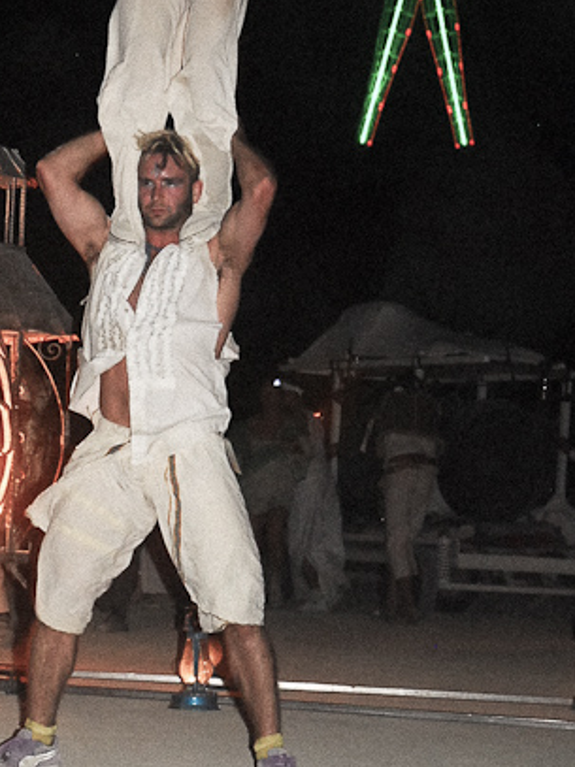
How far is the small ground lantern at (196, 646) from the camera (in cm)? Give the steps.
Opposite edges: (193, 611), (176, 709)
Physical size ≈ 38.3 cm
Apparent size = sqrt((193 - 176)^2 + (709 - 611)^2) = 99 px
Focal length ≈ 1690 px
Distance = focal length * physical size / apparent size = 1690 * 38.3 / 99 = 653.8 cm
